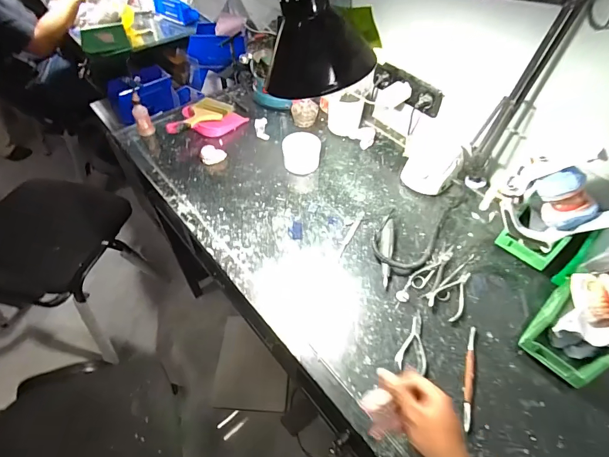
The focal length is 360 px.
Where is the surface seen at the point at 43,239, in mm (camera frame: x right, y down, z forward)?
(-900, 39, 1241)

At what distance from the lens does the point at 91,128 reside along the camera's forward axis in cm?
178.2

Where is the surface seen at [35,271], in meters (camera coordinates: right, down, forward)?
(-0.913, 0.147, 1.221)

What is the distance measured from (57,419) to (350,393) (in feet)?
2.396

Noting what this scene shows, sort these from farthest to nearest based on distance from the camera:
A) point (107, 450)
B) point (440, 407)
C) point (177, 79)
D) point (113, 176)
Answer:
point (113, 176)
point (177, 79)
point (107, 450)
point (440, 407)

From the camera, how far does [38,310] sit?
147.4cm

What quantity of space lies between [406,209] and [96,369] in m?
0.911

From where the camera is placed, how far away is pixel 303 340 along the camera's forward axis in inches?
25.66

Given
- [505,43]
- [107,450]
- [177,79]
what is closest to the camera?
[505,43]

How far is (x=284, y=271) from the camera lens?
743mm

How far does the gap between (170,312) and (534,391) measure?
130.9 centimetres

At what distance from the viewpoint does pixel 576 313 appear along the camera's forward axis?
1.892 feet

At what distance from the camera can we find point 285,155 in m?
0.906

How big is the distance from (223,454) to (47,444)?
57.9cm

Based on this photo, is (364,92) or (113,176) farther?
(113,176)

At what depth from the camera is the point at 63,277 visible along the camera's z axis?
124.3cm

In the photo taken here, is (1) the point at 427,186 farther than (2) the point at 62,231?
No

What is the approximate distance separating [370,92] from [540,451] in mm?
875

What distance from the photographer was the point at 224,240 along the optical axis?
77.7 cm

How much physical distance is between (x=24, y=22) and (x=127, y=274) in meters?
1.132

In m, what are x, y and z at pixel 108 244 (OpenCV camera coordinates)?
(-0.661, 0.055, 1.216)

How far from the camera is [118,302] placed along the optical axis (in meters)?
1.530

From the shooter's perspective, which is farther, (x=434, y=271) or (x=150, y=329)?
(x=150, y=329)
